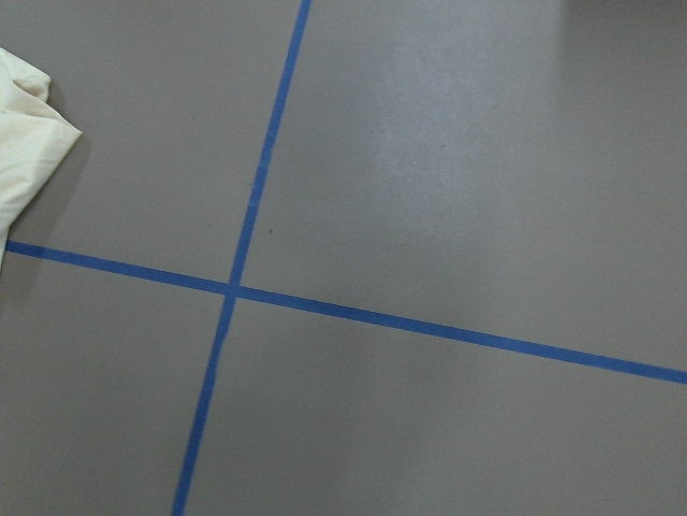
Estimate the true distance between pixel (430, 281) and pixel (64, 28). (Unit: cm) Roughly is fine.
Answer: That's roughly 43cm.
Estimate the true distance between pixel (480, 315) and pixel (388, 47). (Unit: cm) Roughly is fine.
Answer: That's roughly 26cm.
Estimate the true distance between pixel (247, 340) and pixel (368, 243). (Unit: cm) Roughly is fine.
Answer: That's roughly 13cm.
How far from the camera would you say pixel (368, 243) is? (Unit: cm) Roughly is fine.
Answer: 43cm, roughly.
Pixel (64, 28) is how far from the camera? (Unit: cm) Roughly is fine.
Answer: About 48cm.
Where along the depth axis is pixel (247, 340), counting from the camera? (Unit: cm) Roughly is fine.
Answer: Roughly 41cm.
